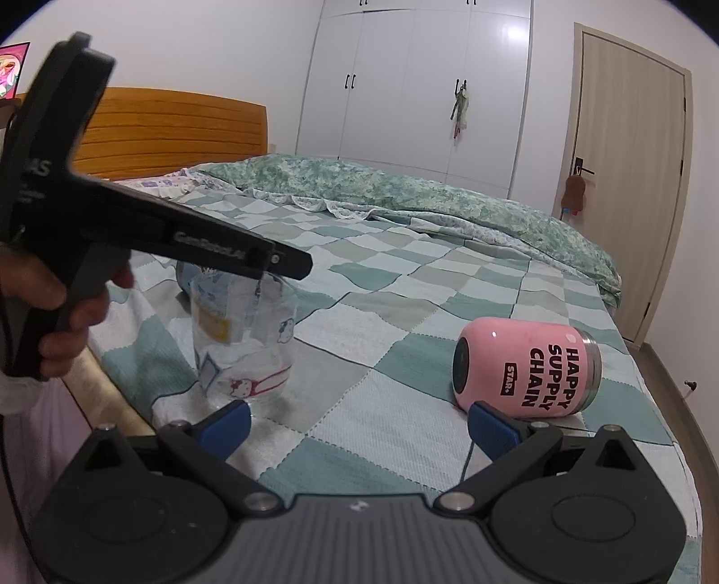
Does the gap between the lens and the spot at (425, 202) exceed 500 mm? (Y/N) Answer: Y
Does the gap between the lens and the spot at (253, 185) exceed 2500 mm? (Y/N) Answer: N
Does the gap between the lens and the spot at (566, 202) exceed 1000 mm? (Y/N) Answer: Y
Does the gap between the lens and the spot at (144, 220) exceed 40 mm? (Y/N) Answer: Y
Does the gap between the lens and the spot at (396, 206) exceed 700 mm? (Y/N) Answer: Y
